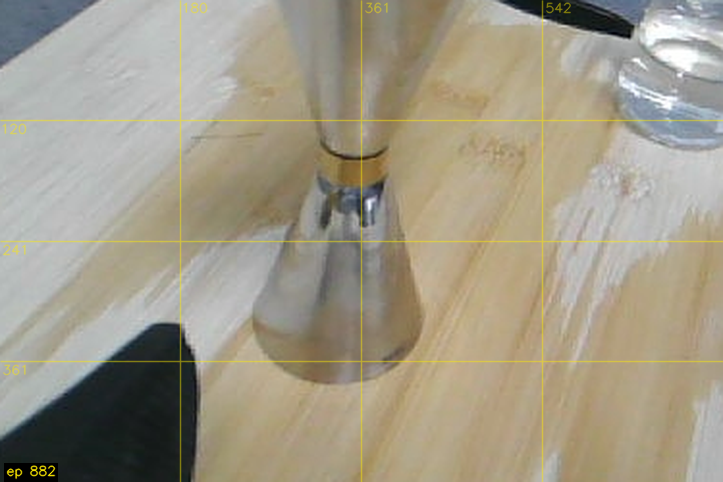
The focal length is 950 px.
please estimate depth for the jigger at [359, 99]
7.0 inches
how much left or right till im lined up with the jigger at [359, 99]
left 0.9 inches
